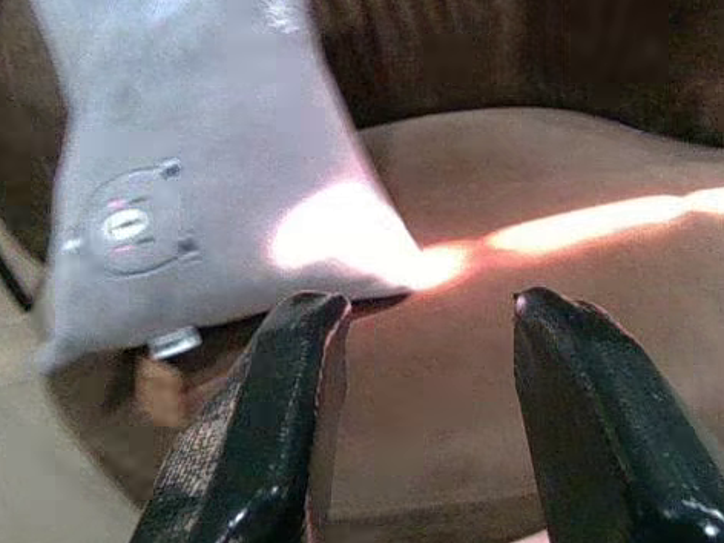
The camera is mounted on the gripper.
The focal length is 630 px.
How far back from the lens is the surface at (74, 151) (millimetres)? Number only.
458
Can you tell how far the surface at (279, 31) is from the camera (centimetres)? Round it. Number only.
50
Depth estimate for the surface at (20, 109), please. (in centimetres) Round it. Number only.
55
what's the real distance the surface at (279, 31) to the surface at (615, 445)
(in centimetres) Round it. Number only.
50
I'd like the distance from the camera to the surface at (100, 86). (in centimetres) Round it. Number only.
46
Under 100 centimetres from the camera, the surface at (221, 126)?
yes
